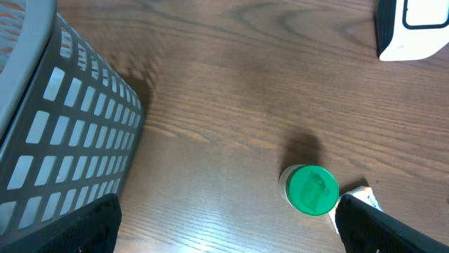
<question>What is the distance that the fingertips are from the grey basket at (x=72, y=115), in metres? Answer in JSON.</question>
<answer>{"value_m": 0.18}</answer>
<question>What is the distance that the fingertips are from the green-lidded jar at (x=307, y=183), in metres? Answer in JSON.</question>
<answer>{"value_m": 0.24}</answer>
